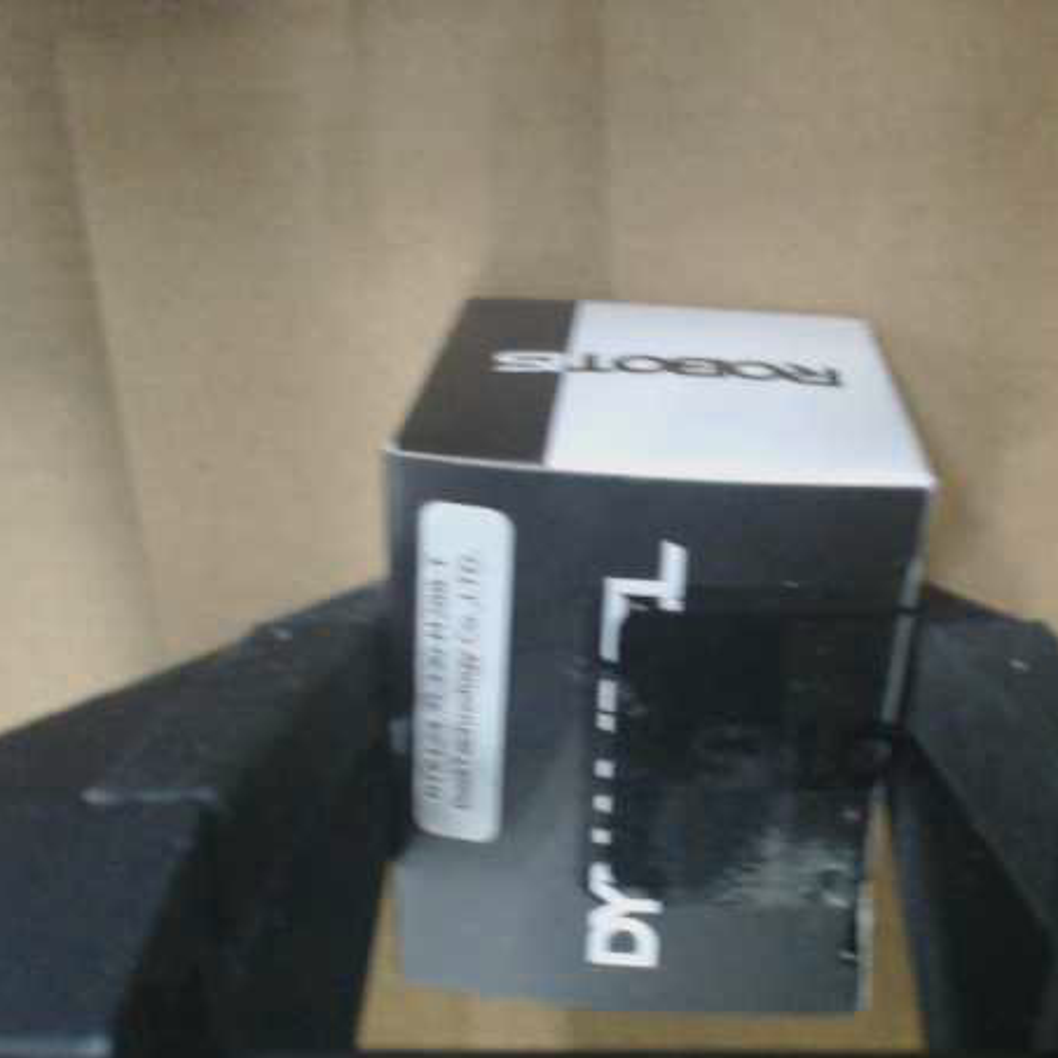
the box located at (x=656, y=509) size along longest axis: 8 cm
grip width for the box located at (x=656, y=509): 5 cm
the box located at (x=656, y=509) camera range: 13 cm
